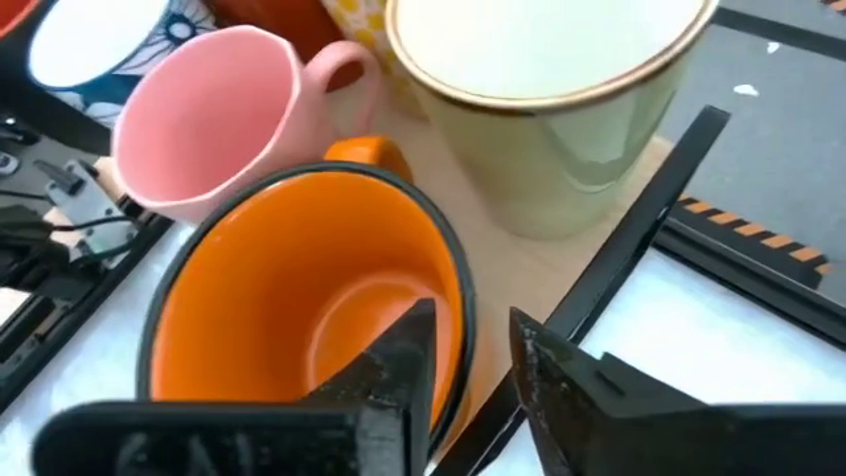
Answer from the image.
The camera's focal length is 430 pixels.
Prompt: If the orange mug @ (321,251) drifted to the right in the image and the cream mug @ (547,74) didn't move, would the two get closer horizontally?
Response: Yes

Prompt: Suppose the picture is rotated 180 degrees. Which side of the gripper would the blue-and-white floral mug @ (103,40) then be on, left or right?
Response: Right

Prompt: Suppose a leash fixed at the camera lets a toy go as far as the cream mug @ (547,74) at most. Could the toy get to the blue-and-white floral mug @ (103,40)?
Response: No

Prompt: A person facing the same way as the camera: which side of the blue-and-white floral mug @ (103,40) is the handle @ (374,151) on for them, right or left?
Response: Right

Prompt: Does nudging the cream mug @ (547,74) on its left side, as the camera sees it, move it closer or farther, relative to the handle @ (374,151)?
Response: Farther

